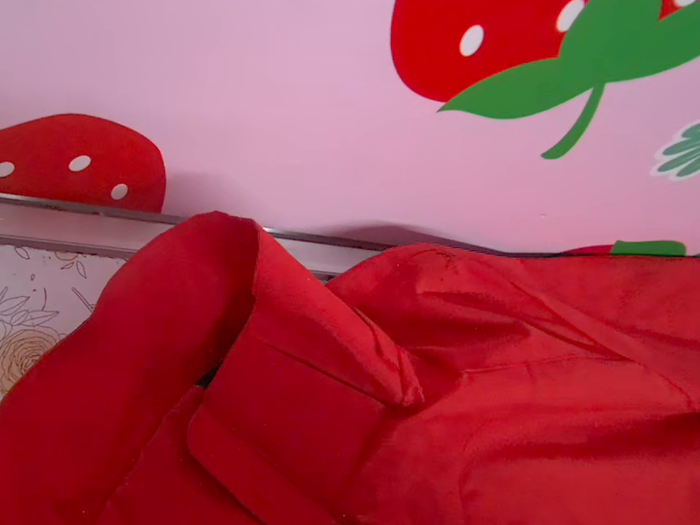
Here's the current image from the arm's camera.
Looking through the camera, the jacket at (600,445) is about 36 cm away.
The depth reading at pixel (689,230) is 45 cm.
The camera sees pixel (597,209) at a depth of 41 cm.
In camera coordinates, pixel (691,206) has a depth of 43 cm.
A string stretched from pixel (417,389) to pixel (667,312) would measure 22 cm.
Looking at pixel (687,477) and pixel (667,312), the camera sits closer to pixel (687,477).
